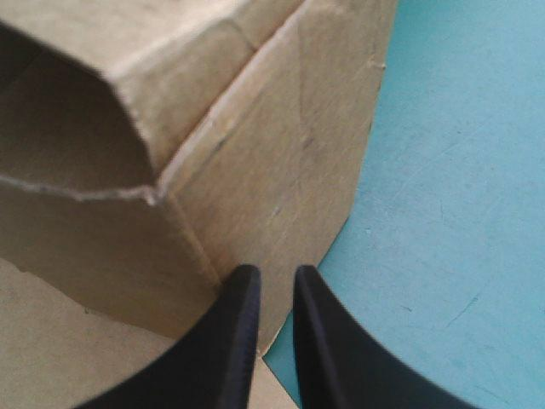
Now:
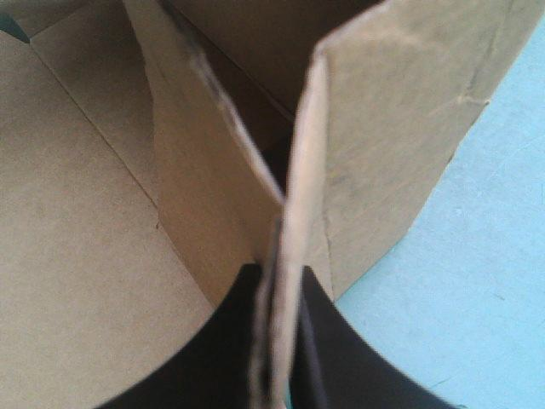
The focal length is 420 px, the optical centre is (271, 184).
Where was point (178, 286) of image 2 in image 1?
[116, 330]
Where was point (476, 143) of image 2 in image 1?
[382, 167]
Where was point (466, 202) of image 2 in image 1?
[374, 223]
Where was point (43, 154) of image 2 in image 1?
out of view
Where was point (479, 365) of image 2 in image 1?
hidden
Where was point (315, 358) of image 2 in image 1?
on the gripper
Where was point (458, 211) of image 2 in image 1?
[368, 232]
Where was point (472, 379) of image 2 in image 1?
hidden
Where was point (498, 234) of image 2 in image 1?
[404, 250]
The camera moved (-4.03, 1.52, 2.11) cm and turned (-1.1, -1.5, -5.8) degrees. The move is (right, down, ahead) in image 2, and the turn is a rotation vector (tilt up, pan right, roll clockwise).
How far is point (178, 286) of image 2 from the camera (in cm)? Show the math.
In image 1: (116, 330)
Lens distortion: small
With the camera's turn undone = (116, 330) rotated by (1.1, 1.5, 5.8) degrees = (116, 304)
Shift in x = 116 - 178 = -62 px
Pixels from centre = 116 - 271 = -155 px
Depth = (focal length * move right - pixels from centre * move ahead) / shift = (420 * (-4.03) - (-155) * 2.11) / (-62) = (-1692.6 - (-327.05)) / (-62) = -1365.55 / (-62) = 22.0 cm
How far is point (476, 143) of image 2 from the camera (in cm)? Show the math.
In image 1: (382, 167)
Lens distortion: small
With the camera's turn undone = (382, 167) rotated by (1.1, 1.5, 5.8) degrees = (395, 171)
Shift in x = 395 - 476 = -81 px
Pixels from centre = 395 - 271 = 124 px
Depth = (focal length * move right - pixels from centre * move ahead) / shift = (420 * (-4.03) - 124 * 2.11) / (-81) = (-1692.6 - 261.64) / (-81) = -1954.24 / (-81) = 24.1 cm
